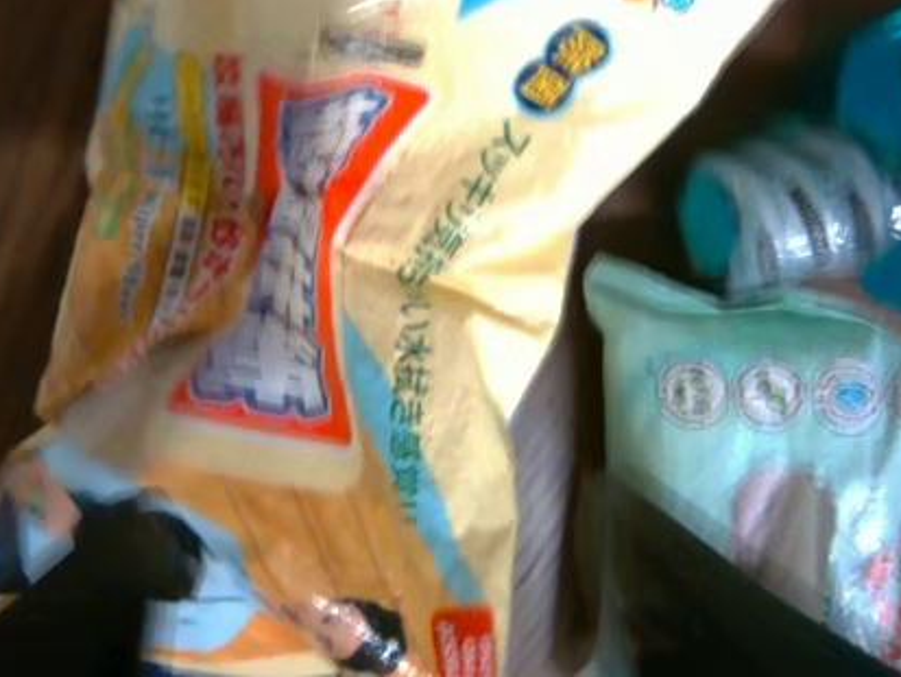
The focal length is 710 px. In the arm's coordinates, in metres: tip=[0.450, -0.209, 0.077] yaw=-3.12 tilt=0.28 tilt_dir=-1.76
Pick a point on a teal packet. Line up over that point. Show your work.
Teal packet: at (779, 402)
Where the gripper would land: (347, 455)
Gap right in the picture ≈ 0.094 m
Gap up in the picture ≈ 0.000 m
Picture right, in the arm's axes = (cos(yaw), sin(yaw)) = (cos(-3.12), sin(-3.12)) = (-1.000, -0.022)
Picture up, in the arm's axes = (-sin(yaw), cos(yaw)) = (0.022, -1.000)
Move = gap right × picture right + gap up × picture up = 0.094 × (-1.000, -0.022) + 0.000 × (0.022, -1.000) = (-0.094, -0.002) m
Target = tip + move = (0.450, -0.209) + (-0.094, -0.002) = (0.356, -0.211) m
Distance to move = √((-0.094)² + (-0.002)²) = 0.094 m
Lined up already (within 0.02 m)? 0.094 ≥ 0.02, so no
